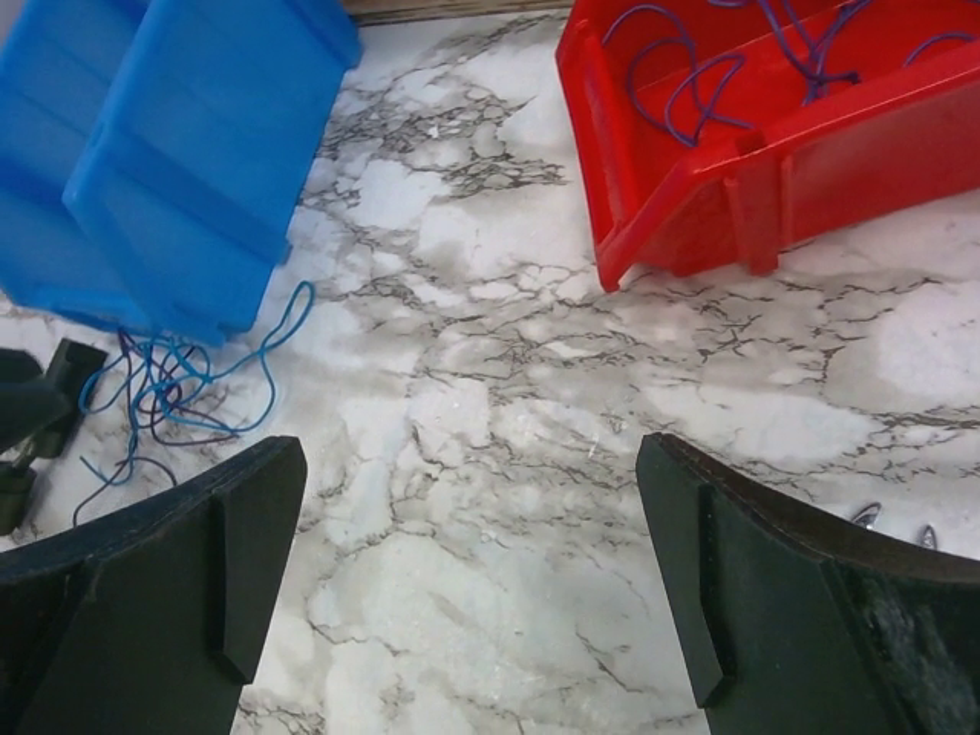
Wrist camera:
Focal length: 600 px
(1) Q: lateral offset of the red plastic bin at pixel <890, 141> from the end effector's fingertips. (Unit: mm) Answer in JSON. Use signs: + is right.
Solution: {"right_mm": 117}
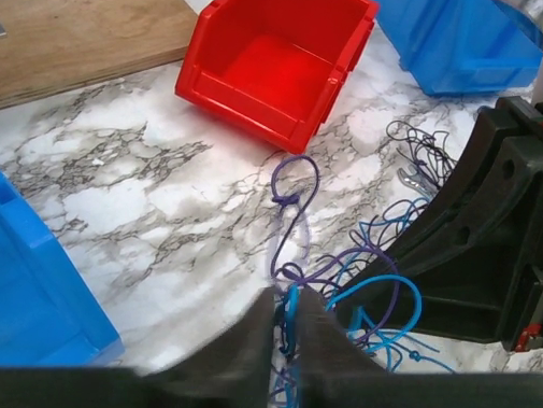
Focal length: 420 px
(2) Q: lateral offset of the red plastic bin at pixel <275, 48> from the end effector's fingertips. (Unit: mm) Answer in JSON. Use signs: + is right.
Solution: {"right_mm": -28}
